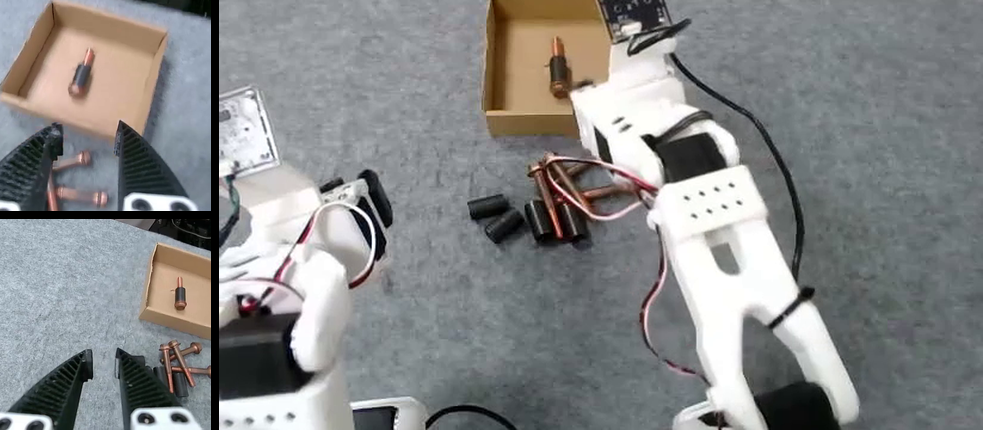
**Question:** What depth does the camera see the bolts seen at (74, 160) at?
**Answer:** About 246 mm.

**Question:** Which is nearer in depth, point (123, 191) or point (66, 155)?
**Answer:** Closer: point (123, 191)

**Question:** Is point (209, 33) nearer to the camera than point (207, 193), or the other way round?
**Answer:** Point (207, 193) is nearer.

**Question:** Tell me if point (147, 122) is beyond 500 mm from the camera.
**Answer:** No

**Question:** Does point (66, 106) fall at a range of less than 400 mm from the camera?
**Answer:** Yes

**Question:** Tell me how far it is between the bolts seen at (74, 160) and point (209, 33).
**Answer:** My estimate is 240 mm.

